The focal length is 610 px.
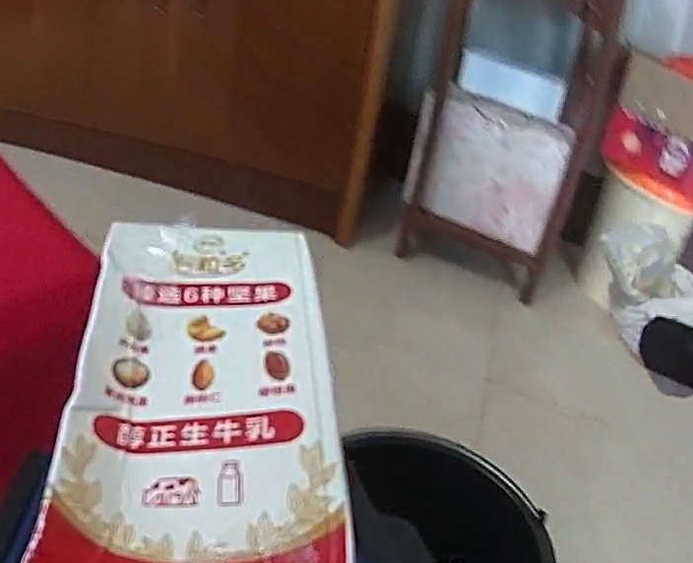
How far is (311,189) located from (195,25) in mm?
394

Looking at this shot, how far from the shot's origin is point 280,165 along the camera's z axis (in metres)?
1.170

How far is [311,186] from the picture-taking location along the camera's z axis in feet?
3.863

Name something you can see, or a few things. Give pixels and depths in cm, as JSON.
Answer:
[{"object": "milk carton", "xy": [199, 429], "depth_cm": 9.7}]

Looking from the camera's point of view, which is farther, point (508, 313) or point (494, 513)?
point (508, 313)

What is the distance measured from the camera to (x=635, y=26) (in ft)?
3.919

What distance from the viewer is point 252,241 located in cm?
14.2

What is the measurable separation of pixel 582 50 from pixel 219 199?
86.5 centimetres

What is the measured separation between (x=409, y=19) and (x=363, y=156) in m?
0.318

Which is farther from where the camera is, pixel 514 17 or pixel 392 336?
pixel 514 17

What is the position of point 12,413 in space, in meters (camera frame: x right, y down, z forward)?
(-0.136, 0.055, 0.216)

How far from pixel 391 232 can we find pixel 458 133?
0.294m

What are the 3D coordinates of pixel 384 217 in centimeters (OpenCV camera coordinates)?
(8.9, -14.5, 136.3)

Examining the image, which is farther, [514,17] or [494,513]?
[514,17]

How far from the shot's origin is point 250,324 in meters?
0.120

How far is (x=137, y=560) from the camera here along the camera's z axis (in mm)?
75

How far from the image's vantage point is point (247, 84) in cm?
109.9

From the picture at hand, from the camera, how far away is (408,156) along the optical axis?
150.7 centimetres
